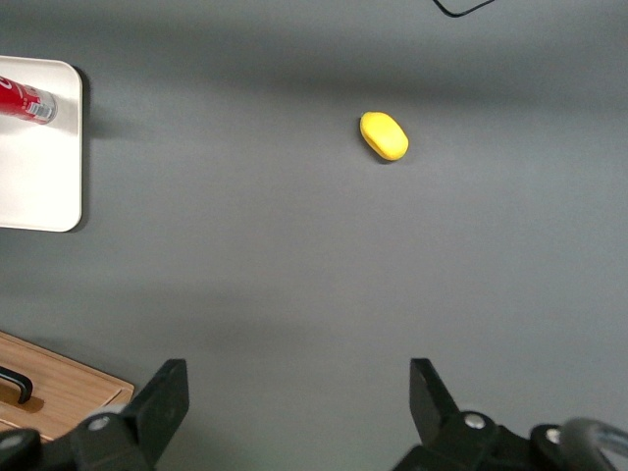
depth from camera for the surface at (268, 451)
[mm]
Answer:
657 millimeters
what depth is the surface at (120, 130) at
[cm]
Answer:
57.1 centimeters
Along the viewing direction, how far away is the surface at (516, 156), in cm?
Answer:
59.2 centimeters
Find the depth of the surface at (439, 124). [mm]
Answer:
582 millimeters
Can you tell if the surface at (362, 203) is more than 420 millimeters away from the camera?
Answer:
Yes
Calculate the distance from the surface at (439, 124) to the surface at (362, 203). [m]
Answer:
0.164 meters
